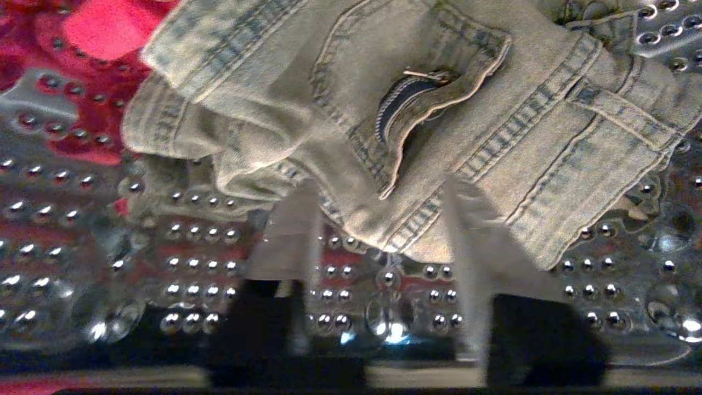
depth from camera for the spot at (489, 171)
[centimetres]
17.4 centimetres or so.
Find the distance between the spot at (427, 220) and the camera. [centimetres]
Approximately 18.6 centimetres.
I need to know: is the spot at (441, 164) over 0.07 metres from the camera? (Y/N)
Y
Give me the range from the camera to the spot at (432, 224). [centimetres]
About 18.6 centimetres.
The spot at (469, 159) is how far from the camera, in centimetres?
Roughly 17.4 centimetres.
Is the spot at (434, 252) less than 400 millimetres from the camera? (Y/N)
Y
